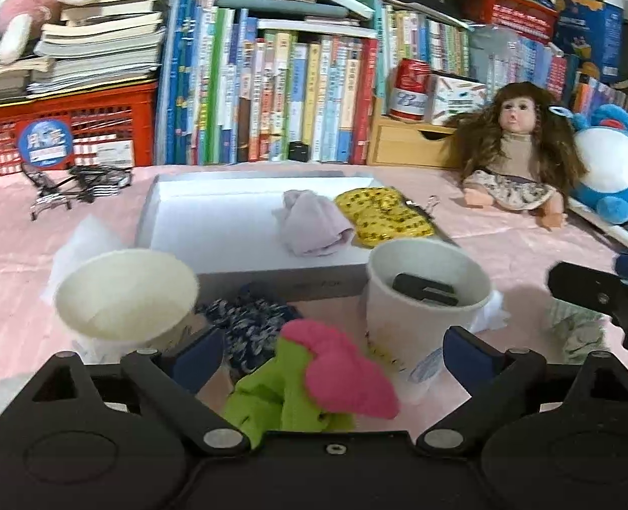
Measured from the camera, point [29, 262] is 30 centimetres away.
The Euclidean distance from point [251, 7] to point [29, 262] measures 47 centimetres.
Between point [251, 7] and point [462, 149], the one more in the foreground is point [251, 7].
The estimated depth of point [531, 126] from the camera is 51 centimetres.
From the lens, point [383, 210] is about 39 centimetres away.
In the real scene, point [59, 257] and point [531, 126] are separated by 65 centimetres, point to point.
